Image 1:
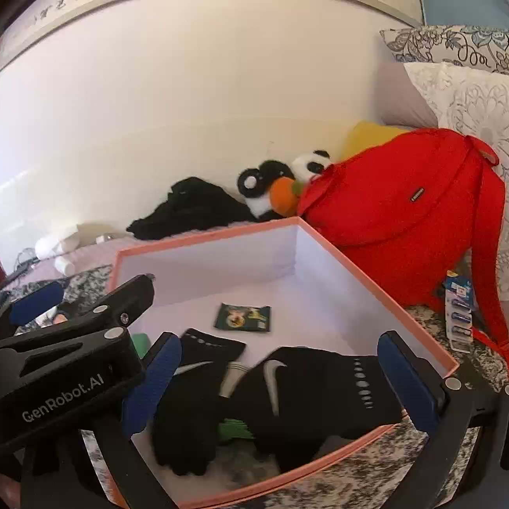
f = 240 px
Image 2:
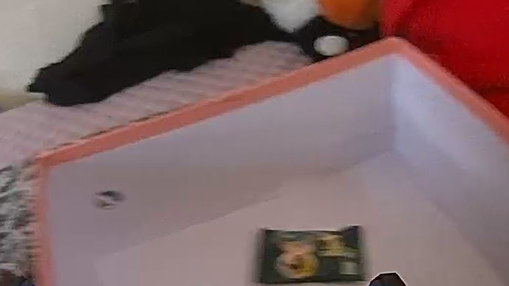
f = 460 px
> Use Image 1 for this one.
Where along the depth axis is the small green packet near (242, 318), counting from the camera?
Close to 15.5 inches.
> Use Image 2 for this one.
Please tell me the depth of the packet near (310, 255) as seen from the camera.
About 14.4 inches.
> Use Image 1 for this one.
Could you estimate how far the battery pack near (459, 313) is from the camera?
I'd say 14.9 inches.
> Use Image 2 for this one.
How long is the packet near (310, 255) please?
It measures roughly 3.6 inches.
